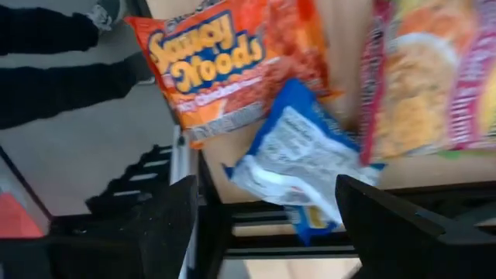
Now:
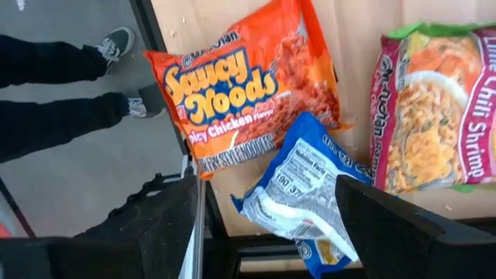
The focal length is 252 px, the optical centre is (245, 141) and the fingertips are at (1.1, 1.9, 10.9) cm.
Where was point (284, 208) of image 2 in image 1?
[272, 176]
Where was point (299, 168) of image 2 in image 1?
[287, 136]
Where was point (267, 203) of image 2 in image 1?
[257, 171]
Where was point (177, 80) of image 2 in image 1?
[161, 47]
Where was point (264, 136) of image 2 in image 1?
[253, 104]
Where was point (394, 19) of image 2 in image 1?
out of view
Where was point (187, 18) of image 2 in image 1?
out of view
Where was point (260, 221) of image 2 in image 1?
[250, 188]
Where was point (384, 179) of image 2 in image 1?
[371, 146]
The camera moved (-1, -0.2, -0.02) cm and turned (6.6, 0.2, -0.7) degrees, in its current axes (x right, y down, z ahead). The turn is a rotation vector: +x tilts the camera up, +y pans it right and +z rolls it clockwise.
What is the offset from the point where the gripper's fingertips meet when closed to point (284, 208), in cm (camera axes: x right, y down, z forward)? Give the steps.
In image 1: (272, 176)
Lens distortion: small
With the camera's turn undone = (272, 176) rotated by (-6.6, -0.2, 0.7) degrees = (271, 207)
Disparity in x = 271 - 284 = -13 px
Pixels from centre = 271 - 245 = 26 px
Depth = (focal length · move right - pixels from centre · move ahead) / disparity = (252 · (-1) - 26 · (-0.02)) / (-13) = (-252 - (-0.52)) / (-13) = -251.48 / (-13) = 19.3 cm
Right of the camera = (x - centre x) · depth / focal length = (284 - 245) · 19.3 / 252 = 3.0 cm
Down from the camera = (y - centre y) · depth / focal length = (208 - 141) · 19.3 / 252 = 5.1 cm
Offset = (right, down, depth) - fingertips = (3.0, 5.1, 19.3) - (1.1, 1.9, 10.9) = (1.9, 3.2, 8.4) cm
Between the fingers? no
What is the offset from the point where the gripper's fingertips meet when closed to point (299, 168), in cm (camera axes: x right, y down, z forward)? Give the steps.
In image 1: (287, 136)
Lens distortion: small
With the camera's turn undone = (287, 136) rotated by (-6.6, -0.2, 0.7) degrees = (286, 166)
Disparity in x = 286 - 299 = -13 px
Pixels from centre = 286 - 245 = 41 px
Depth = (focal length · move right - pixels from centre · move ahead) / disparity = (252 · (-1) - 41 · (-0.02)) / (-13) = (-252 - (-0.82)) / (-13) = -251.18 / (-13) = 19.3 cm
Right of the camera = (x - centre x) · depth / focal length = (299 - 245) · 19.3 / 252 = 4.1 cm
Down from the camera = (y - centre y) · depth / focal length = (168 - 141) · 19.3 / 252 = 2.1 cm
Offset = (right, down, depth) - fingertips = (4.1, 2.1, 19.3) - (1.1, 1.9, 10.9) = (3.0, 0.2, 8.4) cm
Between the fingers? no
